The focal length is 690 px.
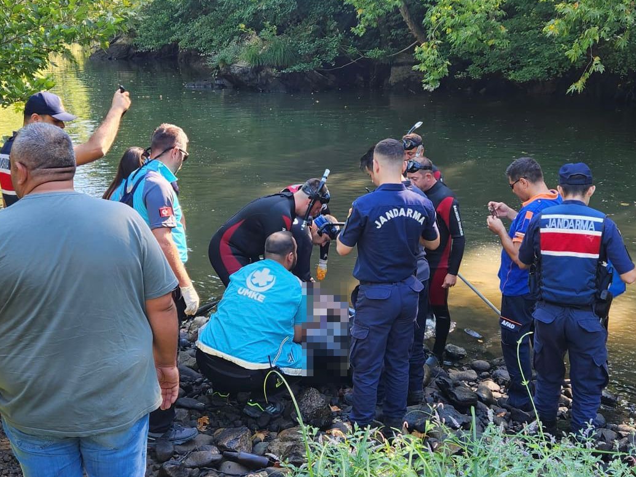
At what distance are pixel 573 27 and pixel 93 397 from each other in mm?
14645

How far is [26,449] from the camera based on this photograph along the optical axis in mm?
2602

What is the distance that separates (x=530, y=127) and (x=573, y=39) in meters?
2.37

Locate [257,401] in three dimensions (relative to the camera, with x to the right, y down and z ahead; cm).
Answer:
(-42, 113, 477)

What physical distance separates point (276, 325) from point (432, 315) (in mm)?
2289

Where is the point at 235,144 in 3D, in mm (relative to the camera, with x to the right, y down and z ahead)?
(-1941, -2225, 16321)

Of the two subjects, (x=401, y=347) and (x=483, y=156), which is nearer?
(x=401, y=347)

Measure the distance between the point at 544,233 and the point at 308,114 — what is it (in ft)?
54.0

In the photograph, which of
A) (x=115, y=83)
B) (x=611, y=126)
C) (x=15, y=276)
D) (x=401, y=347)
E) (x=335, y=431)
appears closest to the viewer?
(x=15, y=276)

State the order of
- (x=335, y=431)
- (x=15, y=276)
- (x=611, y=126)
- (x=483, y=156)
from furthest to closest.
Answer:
(x=611, y=126), (x=483, y=156), (x=335, y=431), (x=15, y=276)

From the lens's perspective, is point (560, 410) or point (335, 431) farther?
point (560, 410)

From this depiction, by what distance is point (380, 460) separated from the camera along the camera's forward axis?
2727 millimetres

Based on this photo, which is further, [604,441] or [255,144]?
[255,144]

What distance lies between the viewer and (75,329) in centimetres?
250

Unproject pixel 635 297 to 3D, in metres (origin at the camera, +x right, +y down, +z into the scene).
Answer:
(3.51, 0.66, 7.57)

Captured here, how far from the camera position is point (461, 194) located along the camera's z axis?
1188cm

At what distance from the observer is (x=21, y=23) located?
4.75 metres

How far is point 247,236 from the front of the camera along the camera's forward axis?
5262 millimetres

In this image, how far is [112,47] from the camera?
38875 mm

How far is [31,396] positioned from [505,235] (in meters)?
3.67

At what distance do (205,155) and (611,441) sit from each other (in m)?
11.7

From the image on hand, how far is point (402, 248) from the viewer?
445 cm

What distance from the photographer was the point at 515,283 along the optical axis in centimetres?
537
